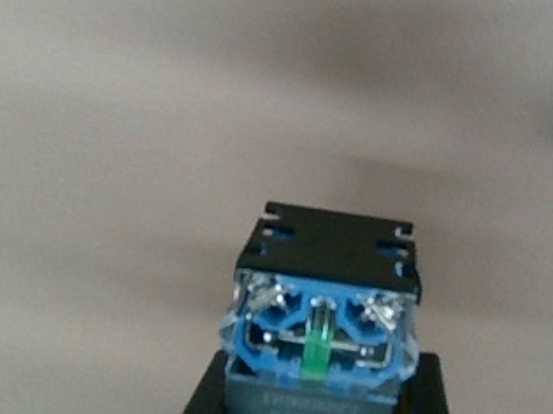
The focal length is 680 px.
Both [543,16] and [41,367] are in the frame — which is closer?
[543,16]

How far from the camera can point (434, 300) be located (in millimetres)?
231

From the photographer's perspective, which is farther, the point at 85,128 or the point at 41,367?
the point at 41,367

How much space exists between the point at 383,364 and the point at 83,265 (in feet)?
0.505

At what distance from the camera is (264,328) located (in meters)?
0.131

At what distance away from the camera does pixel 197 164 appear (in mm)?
231

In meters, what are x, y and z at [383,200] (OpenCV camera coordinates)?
(0.035, -0.002, 0.222)

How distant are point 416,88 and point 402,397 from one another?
0.349 ft

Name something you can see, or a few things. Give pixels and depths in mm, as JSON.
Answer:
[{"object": "yellow button", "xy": [318, 381], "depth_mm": 129}]

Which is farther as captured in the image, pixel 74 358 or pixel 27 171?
pixel 74 358

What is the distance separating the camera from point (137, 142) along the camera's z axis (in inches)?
9.16

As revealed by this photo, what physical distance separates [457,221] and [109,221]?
0.389 feet

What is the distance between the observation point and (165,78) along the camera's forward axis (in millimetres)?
223

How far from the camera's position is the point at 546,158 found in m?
0.206

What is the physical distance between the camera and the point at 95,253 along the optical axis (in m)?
0.251

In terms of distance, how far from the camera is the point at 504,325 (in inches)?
9.02

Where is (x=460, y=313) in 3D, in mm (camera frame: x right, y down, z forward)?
(63, 36, 231)

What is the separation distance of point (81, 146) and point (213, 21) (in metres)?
0.063
